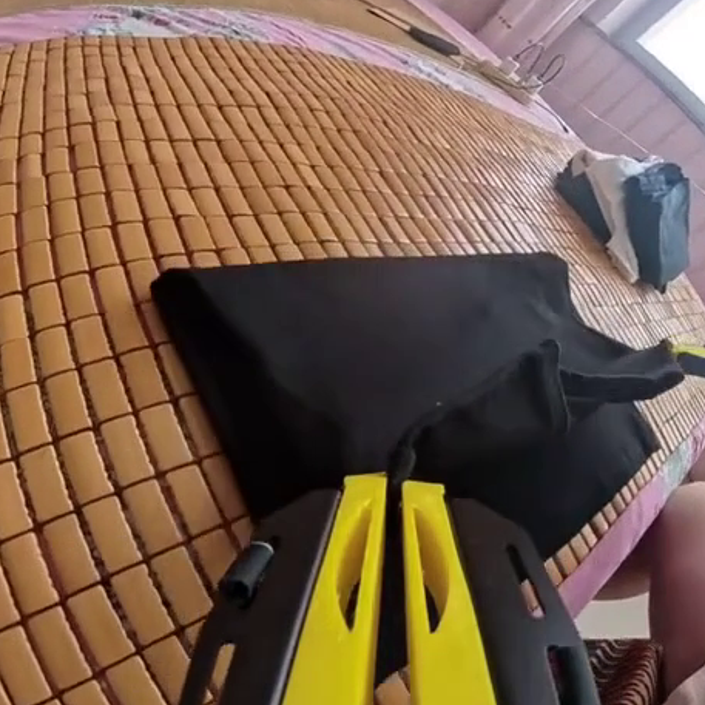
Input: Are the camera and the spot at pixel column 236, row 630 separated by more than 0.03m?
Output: Yes
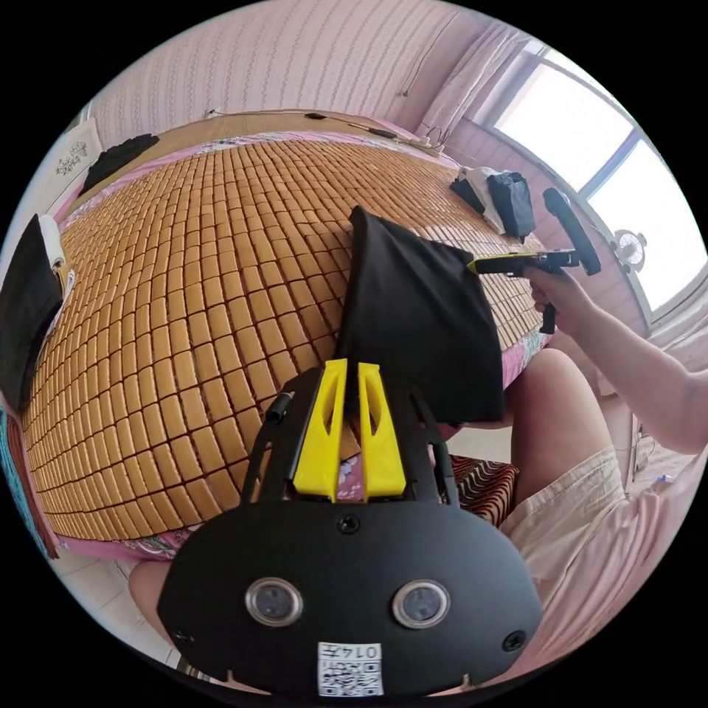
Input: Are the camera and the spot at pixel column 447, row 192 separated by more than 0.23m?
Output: Yes
